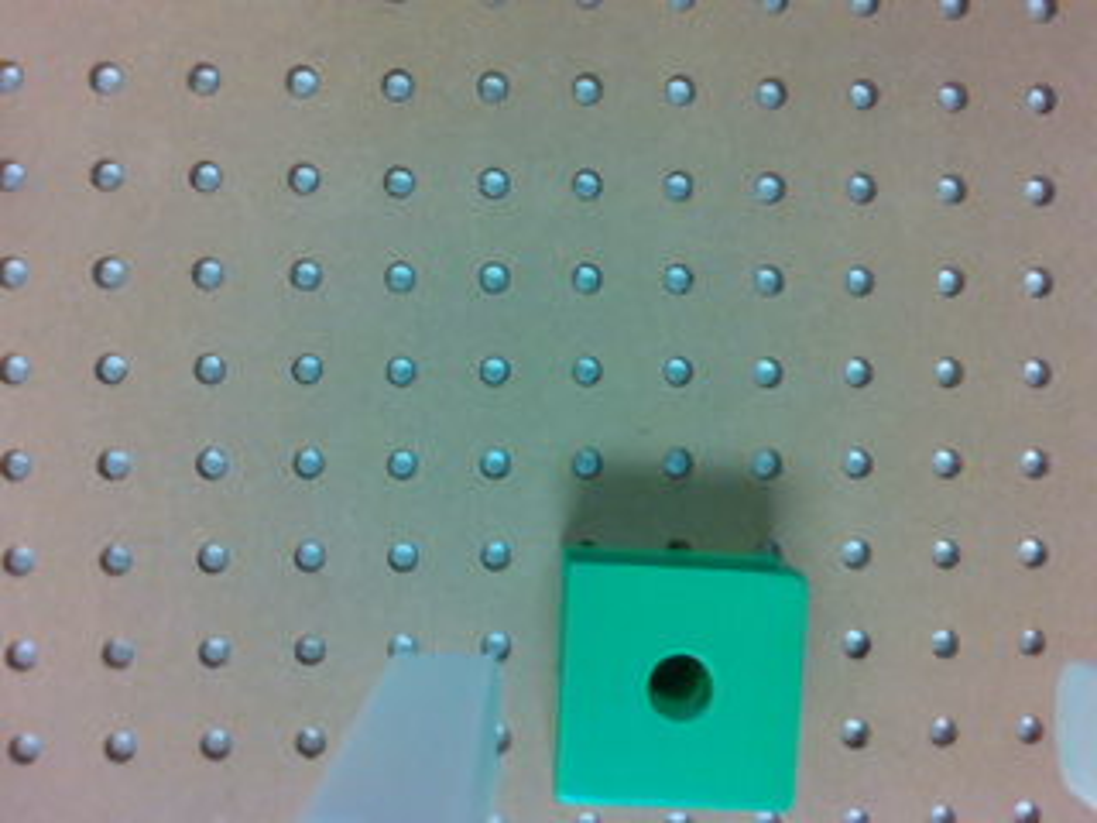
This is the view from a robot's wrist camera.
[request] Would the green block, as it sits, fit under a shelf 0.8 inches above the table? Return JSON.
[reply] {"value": false}
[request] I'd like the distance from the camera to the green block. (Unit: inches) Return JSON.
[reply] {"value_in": 11}
